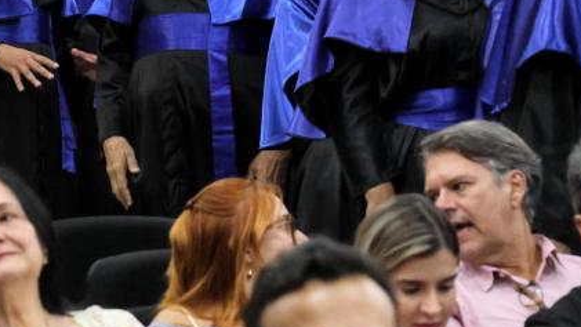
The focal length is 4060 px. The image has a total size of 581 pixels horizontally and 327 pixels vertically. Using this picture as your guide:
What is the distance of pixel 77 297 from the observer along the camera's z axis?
32.2 ft

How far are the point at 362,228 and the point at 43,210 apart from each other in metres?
0.61

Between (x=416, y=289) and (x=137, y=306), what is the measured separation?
1.51 meters

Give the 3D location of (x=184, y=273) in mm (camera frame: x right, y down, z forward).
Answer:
(-218, 227, 8343)

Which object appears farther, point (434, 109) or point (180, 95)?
point (180, 95)

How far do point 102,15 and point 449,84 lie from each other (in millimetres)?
2538

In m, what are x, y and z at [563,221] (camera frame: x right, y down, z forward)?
(0.63, 0.13, 9.40)

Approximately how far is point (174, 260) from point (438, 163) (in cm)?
69

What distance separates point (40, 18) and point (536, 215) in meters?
3.58

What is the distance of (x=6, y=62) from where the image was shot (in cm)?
1220

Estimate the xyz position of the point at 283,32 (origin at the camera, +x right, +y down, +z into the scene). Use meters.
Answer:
(-0.02, -0.36, 11.14)

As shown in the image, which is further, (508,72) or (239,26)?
(239,26)

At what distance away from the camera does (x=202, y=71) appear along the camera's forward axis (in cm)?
1200

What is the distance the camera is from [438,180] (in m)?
8.69

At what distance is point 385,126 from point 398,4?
0.30 metres

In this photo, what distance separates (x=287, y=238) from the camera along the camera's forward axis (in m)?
8.33

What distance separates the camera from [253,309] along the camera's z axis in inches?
225

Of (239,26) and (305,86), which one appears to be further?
(239,26)

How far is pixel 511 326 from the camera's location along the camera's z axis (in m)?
8.23

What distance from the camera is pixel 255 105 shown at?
39.4 ft

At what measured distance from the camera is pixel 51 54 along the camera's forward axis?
1272 centimetres
